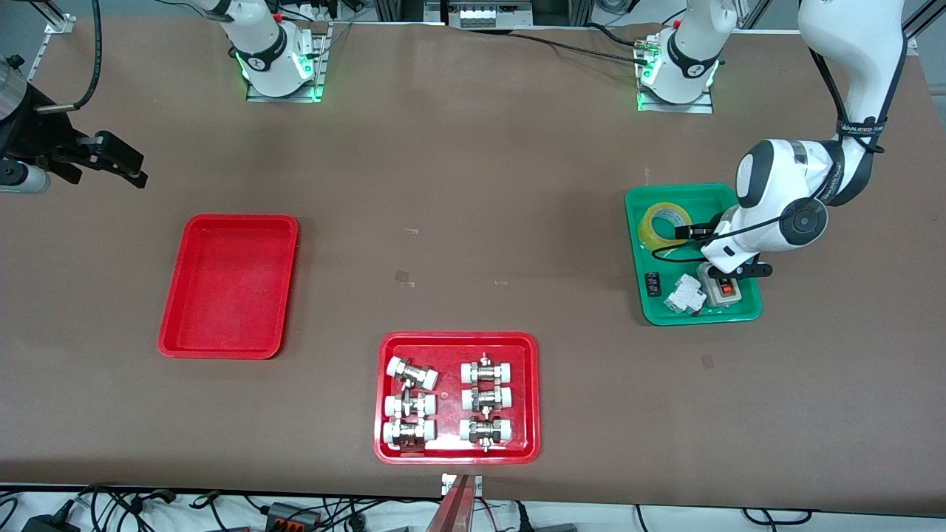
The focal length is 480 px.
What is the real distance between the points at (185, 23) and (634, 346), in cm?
146.7
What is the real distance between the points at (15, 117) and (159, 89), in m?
0.90
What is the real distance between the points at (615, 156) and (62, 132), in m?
1.06
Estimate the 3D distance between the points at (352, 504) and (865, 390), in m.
1.10
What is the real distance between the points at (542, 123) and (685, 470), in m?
0.86
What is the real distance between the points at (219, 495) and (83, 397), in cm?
37.1
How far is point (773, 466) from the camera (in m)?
0.98
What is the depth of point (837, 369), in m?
1.04
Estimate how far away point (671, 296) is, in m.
1.06
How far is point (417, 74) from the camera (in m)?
1.28
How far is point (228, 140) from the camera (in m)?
1.23
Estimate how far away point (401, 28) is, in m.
1.34
